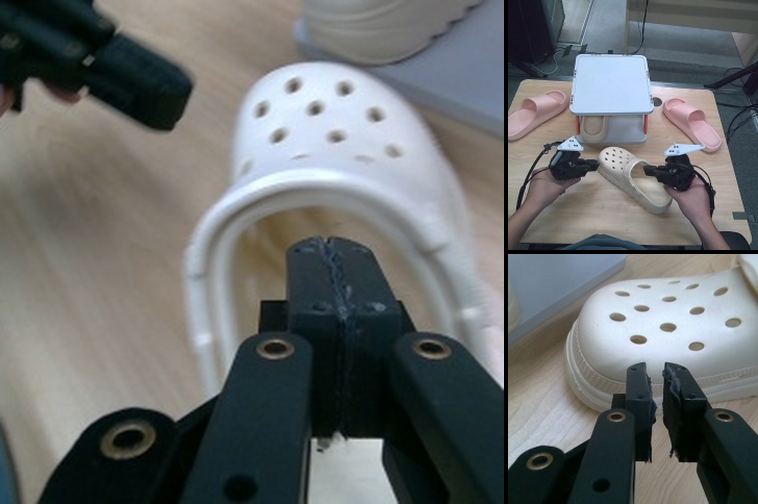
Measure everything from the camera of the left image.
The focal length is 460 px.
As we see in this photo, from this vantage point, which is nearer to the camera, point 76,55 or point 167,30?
point 76,55

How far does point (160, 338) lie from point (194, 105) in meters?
0.177

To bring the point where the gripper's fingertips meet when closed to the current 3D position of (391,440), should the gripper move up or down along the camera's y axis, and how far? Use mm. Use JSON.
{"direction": "down", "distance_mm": 25}

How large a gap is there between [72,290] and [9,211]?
4.19 inches

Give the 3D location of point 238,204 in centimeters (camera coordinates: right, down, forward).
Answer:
(-0.3, -1.3, 12.8)

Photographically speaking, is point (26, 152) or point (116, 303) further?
point (26, 152)

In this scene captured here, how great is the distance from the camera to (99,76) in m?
0.198

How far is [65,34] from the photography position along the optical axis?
0.633 ft

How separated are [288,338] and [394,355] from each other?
0.017 meters

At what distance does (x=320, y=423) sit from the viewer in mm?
78

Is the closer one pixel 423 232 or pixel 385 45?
pixel 423 232

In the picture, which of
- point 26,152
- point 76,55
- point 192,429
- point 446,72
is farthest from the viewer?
point 26,152

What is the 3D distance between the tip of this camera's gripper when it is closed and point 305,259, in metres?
0.014

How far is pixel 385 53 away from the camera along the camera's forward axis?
264mm

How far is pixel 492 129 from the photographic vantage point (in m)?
0.234

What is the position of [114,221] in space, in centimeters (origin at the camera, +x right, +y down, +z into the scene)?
(-8.8, -2.0, 30.2)

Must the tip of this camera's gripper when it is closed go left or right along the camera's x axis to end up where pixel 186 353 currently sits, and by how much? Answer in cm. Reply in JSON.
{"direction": "left", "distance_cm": 5.1}

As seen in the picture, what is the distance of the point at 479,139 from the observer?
0.777ft

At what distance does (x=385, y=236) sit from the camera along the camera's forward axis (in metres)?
0.116

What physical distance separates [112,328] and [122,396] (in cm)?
4.0

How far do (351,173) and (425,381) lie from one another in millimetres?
56

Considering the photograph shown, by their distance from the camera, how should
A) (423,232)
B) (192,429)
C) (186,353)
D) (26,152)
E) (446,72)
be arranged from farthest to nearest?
(26,152), (446,72), (186,353), (423,232), (192,429)

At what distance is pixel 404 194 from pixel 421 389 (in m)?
0.056

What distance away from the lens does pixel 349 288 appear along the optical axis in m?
0.084

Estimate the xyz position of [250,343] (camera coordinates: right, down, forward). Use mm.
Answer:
(0, 14, 73)

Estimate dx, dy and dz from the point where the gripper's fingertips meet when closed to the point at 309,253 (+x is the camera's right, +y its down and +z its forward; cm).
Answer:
(-0.5, -0.6, -0.7)

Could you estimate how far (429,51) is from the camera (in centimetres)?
26.9
